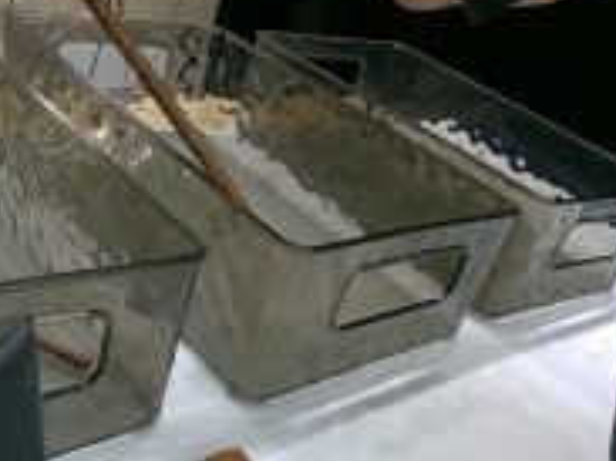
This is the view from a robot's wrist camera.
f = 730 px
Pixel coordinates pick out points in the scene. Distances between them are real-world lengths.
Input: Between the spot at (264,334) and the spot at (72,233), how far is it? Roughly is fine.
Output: Best guess: 9 cm.
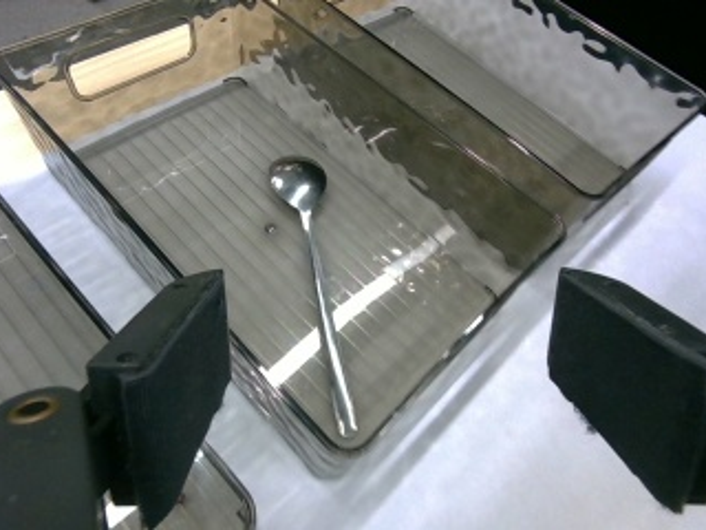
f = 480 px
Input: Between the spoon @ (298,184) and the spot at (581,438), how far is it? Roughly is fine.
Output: Best guess: 22 cm.
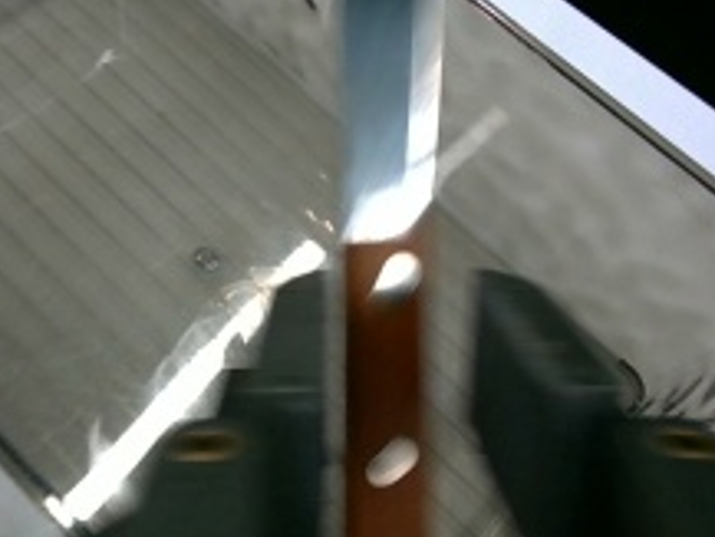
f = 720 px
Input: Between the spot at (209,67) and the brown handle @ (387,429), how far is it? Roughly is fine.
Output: Best guess: 19 cm.
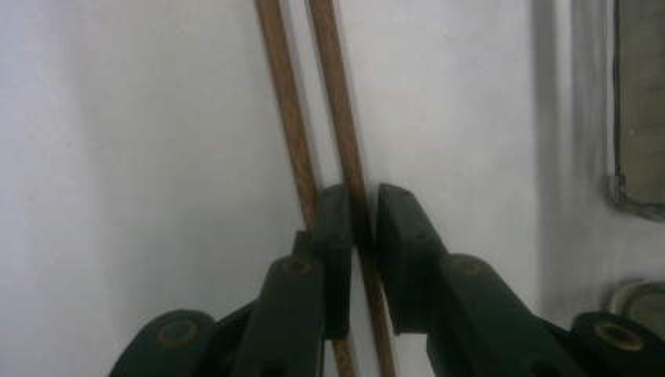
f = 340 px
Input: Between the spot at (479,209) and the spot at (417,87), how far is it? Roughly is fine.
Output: Best guess: 4 cm.
